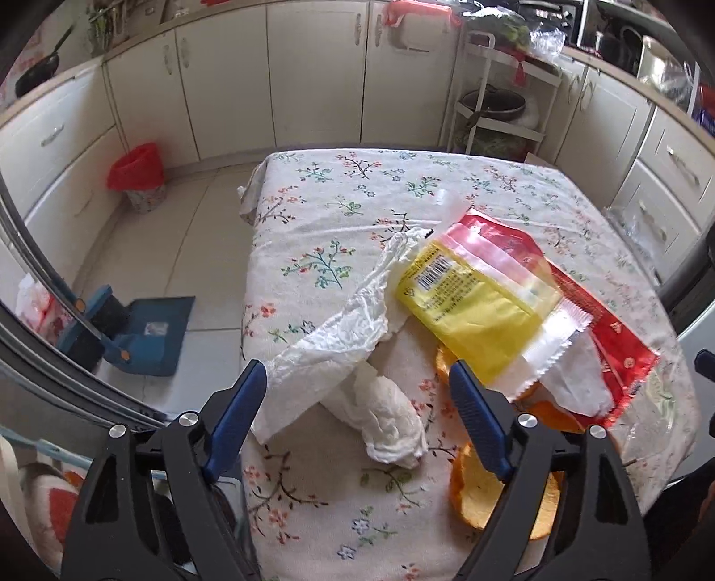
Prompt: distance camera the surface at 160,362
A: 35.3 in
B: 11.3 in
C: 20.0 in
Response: C

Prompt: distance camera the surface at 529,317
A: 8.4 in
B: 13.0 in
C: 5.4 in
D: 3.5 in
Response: C

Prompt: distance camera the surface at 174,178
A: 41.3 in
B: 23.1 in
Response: A

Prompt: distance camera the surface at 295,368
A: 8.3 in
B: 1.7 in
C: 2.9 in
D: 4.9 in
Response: D

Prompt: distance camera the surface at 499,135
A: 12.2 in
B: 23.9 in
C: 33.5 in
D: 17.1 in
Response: C

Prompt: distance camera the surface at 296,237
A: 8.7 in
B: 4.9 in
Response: A

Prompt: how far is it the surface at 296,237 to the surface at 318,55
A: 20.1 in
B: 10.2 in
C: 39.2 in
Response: C

